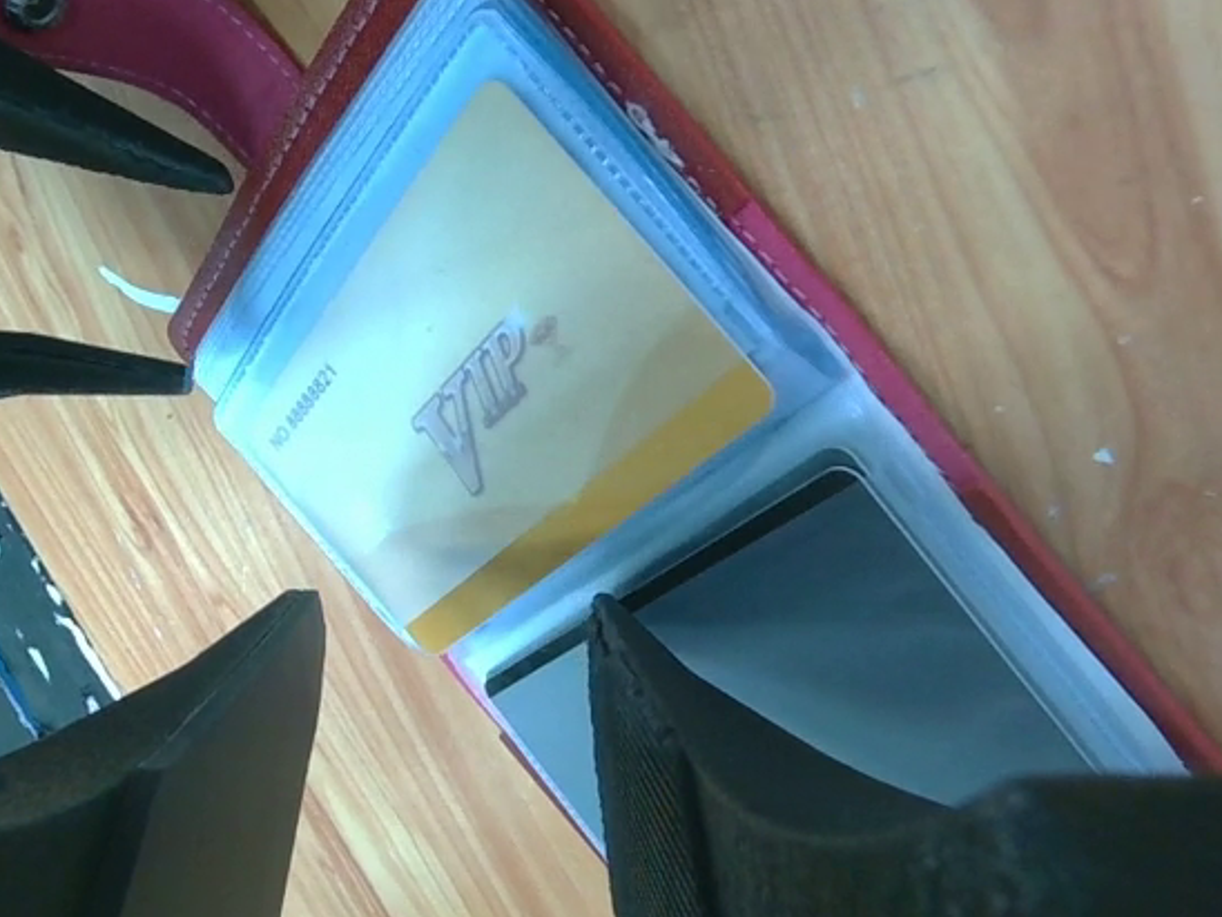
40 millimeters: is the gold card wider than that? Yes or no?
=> yes
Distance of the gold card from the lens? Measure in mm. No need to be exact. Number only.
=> 136
